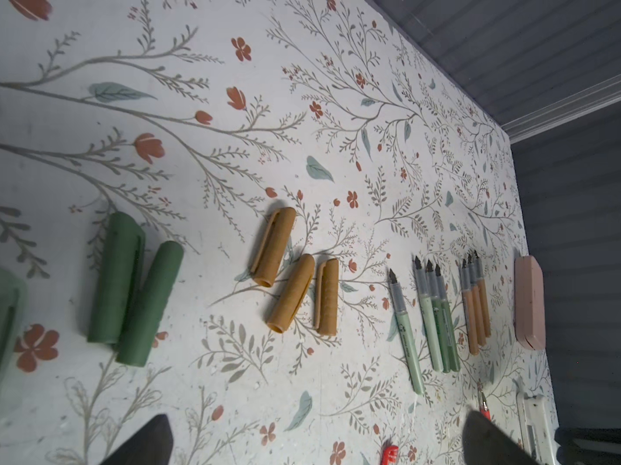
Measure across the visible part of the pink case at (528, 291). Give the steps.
Physical size ≈ 16.6 cm
Edges: (527, 256), (531, 349)
Size in pixels = √((531 - 527)² + (349 - 256)²) = 93 px
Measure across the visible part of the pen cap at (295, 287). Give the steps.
Physical size ≈ 5.7 cm
Edges: (274, 330), (312, 257)
Size in pixels = √((312 - 274)² + (330 - 257)²) = 82 px
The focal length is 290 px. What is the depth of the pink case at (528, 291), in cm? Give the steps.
Depth = focal length · physical size / size in pixels = 290 · 16.6 / 93 = 51.8 cm
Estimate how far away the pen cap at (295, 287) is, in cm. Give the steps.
Depth = focal length · physical size / size in pixels = 290 · 5.7 / 82 = 20.2 cm
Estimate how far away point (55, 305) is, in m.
0.129
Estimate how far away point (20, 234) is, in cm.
12.4
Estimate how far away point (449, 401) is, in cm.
34.1
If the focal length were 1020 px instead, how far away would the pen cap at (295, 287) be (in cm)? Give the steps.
Depth = focal length · physical size / size in pixels = 1020 · 5.7 / 82 = 70.9 cm
